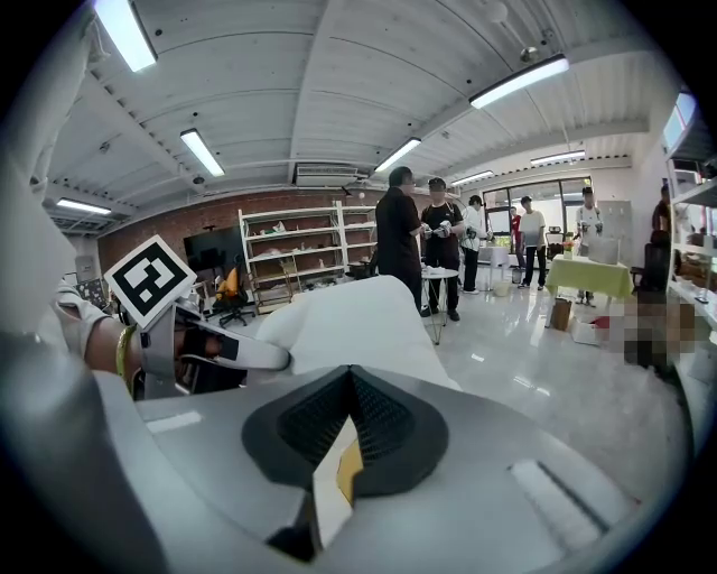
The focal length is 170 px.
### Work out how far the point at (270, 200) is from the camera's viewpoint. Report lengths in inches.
131.6 in.

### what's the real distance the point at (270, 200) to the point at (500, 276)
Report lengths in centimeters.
522.1 cm.

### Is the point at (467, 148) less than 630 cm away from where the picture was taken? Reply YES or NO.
YES.

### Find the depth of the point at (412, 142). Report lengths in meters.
2.034 m.

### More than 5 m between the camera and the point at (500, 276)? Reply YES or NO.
NO.

